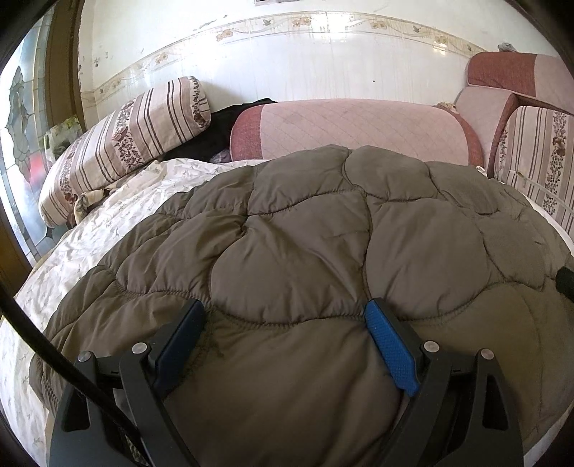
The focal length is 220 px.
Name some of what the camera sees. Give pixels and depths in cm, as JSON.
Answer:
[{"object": "pink bolster", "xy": [352, 129], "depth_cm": 51.6}, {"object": "tiled wall", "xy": [287, 65], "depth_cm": 65.1}, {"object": "striped pillow", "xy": [126, 144], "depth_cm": 49.5}, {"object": "quilted olive-brown coat", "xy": [323, 244], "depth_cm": 13.2}]

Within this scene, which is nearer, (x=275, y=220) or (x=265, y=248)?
(x=265, y=248)

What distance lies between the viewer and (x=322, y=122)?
0.52 metres

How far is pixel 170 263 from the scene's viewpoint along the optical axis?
0.14 m

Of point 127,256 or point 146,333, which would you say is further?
point 127,256

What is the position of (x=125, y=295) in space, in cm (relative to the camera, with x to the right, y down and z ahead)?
(-11.5, 4.0, 12.5)

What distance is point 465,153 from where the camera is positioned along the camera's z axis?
0.48 m

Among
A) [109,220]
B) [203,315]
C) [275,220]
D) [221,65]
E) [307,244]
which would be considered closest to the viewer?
[203,315]

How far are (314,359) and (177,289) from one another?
91 millimetres

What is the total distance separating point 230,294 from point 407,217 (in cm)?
12.2

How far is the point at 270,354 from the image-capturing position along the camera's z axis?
9.5 centimetres

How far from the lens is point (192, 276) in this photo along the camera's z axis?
129 millimetres

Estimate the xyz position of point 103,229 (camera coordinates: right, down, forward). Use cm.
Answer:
(-45.9, -2.8, 41.6)

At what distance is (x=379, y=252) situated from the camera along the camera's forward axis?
11.9 centimetres

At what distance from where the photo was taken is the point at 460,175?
0.18 metres

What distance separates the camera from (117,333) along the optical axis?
0.09 m

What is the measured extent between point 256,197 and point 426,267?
0.486 feet

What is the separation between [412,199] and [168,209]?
248 millimetres
